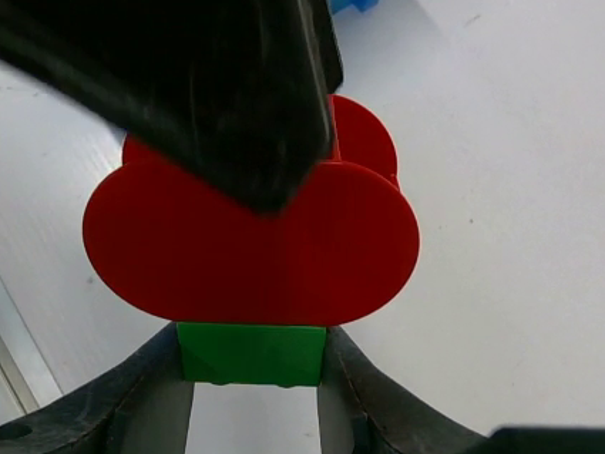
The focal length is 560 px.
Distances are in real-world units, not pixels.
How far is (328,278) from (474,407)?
277 millimetres

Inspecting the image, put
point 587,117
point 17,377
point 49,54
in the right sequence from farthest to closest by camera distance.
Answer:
point 587,117, point 17,377, point 49,54

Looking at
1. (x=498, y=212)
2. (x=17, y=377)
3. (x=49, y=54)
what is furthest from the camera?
(x=498, y=212)

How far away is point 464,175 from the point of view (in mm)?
395

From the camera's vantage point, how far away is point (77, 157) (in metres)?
0.36

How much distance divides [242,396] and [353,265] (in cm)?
24.1

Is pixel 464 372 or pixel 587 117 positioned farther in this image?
pixel 587 117

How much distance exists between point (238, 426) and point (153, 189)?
25.2cm

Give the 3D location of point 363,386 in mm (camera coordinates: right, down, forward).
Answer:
(10, 27, 95)

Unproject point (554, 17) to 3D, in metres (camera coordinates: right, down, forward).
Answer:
(0.195, -0.162, 0.450)

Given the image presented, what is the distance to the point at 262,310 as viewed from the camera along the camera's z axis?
0.377 ft

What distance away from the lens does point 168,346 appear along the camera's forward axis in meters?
0.12

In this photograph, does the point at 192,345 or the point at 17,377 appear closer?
the point at 192,345

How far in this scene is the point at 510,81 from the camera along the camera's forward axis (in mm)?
425

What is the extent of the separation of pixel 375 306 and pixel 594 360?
1.042 ft

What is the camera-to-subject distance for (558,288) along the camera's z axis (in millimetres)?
380

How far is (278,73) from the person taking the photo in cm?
6.4

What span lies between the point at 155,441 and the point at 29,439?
33 millimetres

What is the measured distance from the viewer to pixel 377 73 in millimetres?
410

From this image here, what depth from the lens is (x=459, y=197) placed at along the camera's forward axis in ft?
1.28

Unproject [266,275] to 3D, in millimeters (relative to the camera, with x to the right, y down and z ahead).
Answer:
(-7, 10, 111)

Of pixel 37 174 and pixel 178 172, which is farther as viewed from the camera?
pixel 37 174

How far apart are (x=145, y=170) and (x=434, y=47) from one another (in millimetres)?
368
